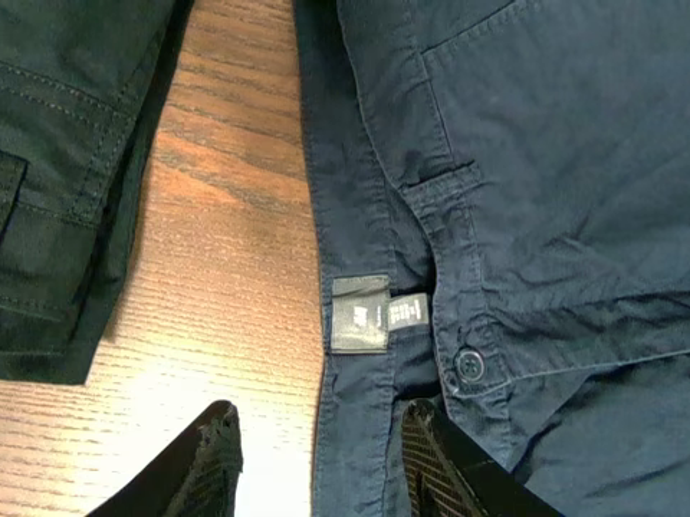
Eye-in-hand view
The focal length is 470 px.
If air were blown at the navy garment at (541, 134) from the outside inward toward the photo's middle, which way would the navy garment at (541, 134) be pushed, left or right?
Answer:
Left.
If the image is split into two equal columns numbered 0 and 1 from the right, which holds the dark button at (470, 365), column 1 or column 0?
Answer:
Column 0.
